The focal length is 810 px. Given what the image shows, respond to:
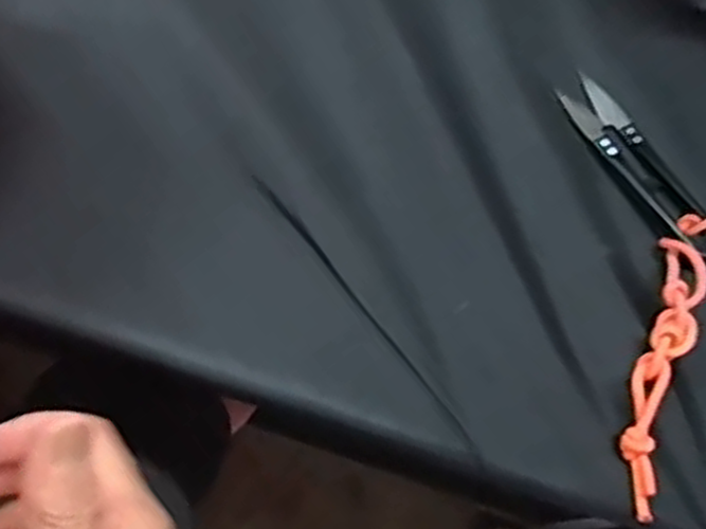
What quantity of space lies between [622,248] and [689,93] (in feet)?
0.327

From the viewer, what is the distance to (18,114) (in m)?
0.364

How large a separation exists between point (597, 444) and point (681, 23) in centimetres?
21.9

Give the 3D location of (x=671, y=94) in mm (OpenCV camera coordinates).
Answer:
(149, -80, 427)

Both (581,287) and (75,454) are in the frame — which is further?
(581,287)

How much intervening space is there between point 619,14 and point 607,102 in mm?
67

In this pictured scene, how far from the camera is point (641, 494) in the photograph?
1.094 feet

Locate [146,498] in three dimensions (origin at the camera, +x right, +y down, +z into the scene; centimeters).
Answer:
(-7.4, 8.4, 28.0)

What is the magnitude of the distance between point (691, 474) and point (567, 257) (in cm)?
10.3

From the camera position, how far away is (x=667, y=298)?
13.96 inches

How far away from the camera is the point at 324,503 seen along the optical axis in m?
1.042

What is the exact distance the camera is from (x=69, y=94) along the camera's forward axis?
375 millimetres

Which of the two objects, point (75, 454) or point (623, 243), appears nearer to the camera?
point (75, 454)

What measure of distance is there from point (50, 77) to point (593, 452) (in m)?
0.290

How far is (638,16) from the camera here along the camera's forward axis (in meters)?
0.439

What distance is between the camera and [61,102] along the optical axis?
0.374 meters

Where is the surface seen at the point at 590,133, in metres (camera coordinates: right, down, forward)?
(0.104, -0.058, 0.397)

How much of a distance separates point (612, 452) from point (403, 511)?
0.753 m

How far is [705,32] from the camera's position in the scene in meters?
0.436

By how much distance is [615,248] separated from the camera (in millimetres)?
378
